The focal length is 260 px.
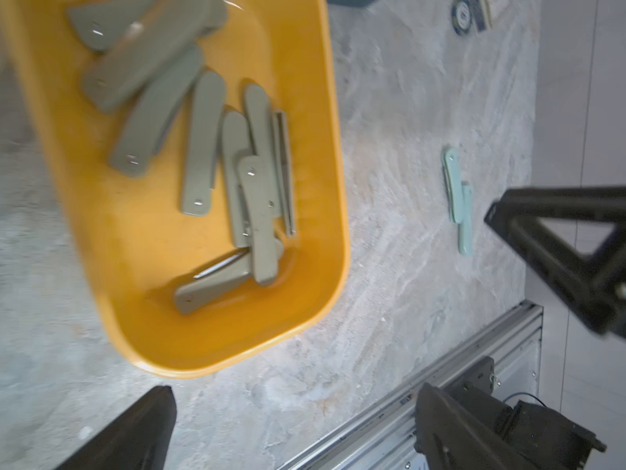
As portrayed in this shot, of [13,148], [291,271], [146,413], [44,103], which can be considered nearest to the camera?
[146,413]

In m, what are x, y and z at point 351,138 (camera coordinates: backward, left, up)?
(-0.279, -0.039, 0.092)

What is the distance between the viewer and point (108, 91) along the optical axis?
161 mm

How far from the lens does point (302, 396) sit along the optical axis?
27.5cm

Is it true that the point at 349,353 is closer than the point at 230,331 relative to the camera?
No

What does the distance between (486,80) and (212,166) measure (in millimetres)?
409

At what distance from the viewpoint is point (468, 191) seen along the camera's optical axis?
0.391 metres

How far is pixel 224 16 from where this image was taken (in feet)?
0.658

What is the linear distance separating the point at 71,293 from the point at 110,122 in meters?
0.111

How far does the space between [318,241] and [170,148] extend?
13.4cm

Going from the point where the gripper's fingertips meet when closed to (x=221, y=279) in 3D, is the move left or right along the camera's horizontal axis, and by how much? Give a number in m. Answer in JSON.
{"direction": "left", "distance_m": 0.070}

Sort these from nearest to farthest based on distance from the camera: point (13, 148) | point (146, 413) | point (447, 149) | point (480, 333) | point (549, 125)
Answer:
point (146, 413), point (13, 148), point (447, 149), point (480, 333), point (549, 125)

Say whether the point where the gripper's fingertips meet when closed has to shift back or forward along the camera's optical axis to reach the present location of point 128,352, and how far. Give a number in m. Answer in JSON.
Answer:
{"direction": "forward", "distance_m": 0.036}

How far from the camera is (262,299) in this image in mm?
220

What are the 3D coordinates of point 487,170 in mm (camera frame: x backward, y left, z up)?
(-425, -267, 92)

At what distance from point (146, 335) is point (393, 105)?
31.0 centimetres

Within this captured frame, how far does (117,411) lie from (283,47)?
0.964 feet

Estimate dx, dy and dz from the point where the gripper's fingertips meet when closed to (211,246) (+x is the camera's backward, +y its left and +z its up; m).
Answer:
(-0.119, 0.078, 0.045)

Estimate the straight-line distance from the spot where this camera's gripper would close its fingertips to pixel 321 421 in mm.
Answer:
248

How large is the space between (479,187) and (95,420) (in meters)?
0.513

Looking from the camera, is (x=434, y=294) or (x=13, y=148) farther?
(x=434, y=294)

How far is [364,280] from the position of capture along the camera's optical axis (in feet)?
1.012

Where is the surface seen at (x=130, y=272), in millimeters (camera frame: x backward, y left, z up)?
(-179, 131, -25)

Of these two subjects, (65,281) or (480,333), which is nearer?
(65,281)

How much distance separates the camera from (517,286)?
528 mm

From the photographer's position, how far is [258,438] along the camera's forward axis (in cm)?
25.1

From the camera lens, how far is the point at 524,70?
0.456m
